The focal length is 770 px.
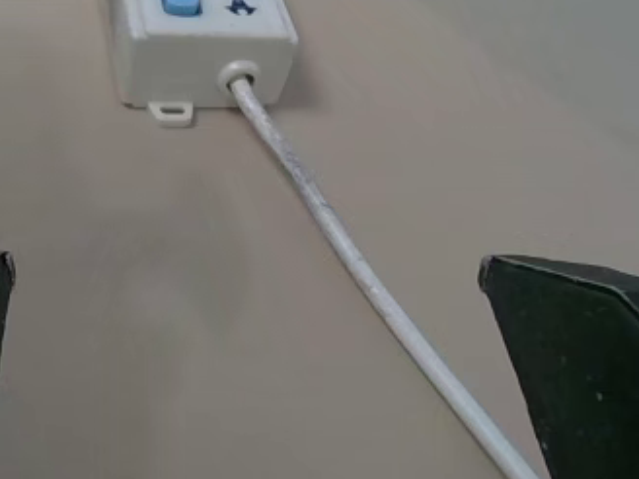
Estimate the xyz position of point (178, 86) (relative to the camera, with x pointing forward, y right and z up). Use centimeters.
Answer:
(24.4, -4.6, 5.0)

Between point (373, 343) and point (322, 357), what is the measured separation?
0.017 m

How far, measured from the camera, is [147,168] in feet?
0.777

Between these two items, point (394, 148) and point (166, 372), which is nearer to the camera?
point (166, 372)

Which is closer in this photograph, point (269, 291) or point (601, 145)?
point (269, 291)

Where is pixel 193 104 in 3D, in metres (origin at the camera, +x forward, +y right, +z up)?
(0.253, -0.042, 0.045)

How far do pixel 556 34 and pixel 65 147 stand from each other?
227mm

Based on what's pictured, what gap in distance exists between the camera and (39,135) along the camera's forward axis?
23.1cm

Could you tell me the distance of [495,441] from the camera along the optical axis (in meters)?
0.215

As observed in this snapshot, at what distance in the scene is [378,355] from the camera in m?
0.225

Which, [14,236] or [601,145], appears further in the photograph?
[601,145]

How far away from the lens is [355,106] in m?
0.283

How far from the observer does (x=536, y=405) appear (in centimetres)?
9.8

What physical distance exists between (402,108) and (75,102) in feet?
0.393

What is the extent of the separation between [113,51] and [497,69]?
0.158 meters

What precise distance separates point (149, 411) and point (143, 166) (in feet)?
0.268

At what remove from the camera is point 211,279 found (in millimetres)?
222

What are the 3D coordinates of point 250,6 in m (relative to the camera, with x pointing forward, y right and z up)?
(0.245, -0.022, 0.075)

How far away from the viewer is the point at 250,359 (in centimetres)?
21.1

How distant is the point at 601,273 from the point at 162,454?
127mm

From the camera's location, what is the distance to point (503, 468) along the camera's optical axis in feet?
0.701
